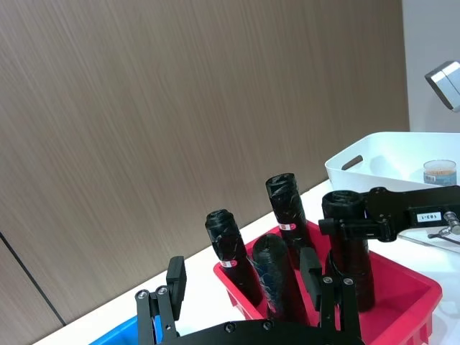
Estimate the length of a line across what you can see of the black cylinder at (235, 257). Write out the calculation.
Real span ~ 3.9 cm
Edges: (220, 264), (246, 254)
Span in pixels = sqrt((246 - 220)**2 + (264 - 254)**2) = 28 px
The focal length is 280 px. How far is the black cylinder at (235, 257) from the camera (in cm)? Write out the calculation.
Depth = focal length * real span / span in pixels = 280 * 3.9 / 28 = 39.0 cm
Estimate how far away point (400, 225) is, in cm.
29.5
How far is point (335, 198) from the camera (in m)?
0.337
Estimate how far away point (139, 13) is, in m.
0.480
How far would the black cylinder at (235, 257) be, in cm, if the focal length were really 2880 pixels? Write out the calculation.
Depth = focal length * real span / span in pixels = 2880 * 3.9 / 28 = 401.1 cm
